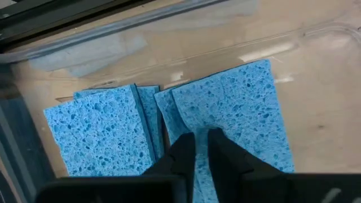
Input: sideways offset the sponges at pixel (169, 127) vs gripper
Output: left: 18 mm
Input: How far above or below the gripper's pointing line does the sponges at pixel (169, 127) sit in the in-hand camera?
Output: up: 2 mm
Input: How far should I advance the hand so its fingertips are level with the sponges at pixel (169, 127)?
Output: around 7 mm
